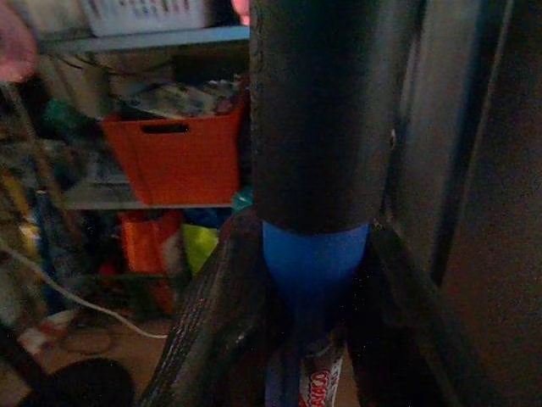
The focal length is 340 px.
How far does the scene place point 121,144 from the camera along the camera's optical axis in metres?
0.708

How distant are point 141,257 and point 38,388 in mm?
364

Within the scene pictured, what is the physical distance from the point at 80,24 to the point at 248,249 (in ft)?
2.455

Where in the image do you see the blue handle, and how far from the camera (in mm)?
[312, 258], 63 mm

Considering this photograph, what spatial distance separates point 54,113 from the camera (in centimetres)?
80.3

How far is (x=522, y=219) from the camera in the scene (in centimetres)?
46.0

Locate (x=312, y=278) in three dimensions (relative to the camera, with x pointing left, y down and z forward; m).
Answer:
(-0.008, 0.015, 0.066)

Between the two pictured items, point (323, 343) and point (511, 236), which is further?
point (511, 236)

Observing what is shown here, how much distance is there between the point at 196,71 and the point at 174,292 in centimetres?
61.6

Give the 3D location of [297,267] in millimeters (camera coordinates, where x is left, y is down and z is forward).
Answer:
(-5, 13, 65)

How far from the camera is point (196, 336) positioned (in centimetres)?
5.7

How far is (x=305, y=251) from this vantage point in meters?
0.062

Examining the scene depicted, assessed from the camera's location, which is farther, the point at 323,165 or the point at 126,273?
the point at 126,273

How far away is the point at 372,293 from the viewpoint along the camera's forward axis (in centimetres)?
6.4

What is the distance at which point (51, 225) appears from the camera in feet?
3.099

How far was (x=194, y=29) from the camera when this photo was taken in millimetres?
611
